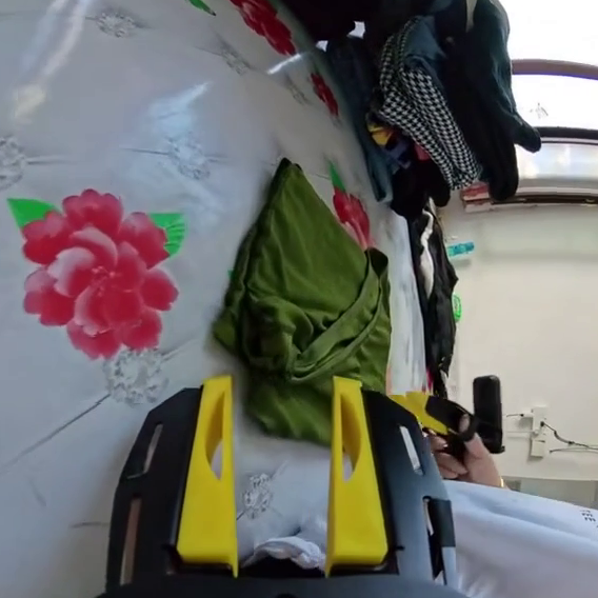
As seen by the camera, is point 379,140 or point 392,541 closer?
point 392,541

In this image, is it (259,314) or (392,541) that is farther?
(259,314)

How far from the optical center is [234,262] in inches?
7.92

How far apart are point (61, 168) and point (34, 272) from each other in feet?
0.173

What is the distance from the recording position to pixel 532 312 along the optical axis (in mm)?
1627

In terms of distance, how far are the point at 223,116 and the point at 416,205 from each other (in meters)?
0.519

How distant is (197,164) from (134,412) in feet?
0.514

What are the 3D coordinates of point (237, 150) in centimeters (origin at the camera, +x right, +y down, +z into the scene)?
(-4.6, -11.9, 22.2)

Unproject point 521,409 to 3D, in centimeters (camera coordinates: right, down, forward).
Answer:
(142.6, 59.7, 147.6)

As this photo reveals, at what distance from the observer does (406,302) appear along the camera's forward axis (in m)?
0.680

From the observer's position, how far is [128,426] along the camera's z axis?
11.2cm

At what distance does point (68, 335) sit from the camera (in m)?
0.101

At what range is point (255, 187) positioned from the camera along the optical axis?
0.234 m

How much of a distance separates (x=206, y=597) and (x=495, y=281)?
2.269 metres

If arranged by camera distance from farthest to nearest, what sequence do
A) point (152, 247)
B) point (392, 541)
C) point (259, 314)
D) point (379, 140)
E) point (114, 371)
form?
1. point (379, 140)
2. point (259, 314)
3. point (152, 247)
4. point (114, 371)
5. point (392, 541)

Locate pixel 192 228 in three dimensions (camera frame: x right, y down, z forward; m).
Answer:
(-0.063, -0.045, 0.174)

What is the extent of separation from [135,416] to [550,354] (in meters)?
2.167

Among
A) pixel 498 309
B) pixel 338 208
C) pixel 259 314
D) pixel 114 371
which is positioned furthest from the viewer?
pixel 498 309

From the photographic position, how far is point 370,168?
547 mm

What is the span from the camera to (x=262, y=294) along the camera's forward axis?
0.661ft

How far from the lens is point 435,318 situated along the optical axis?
95.0 cm

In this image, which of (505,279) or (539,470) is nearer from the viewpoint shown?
(539,470)

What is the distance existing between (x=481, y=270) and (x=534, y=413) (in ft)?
3.361
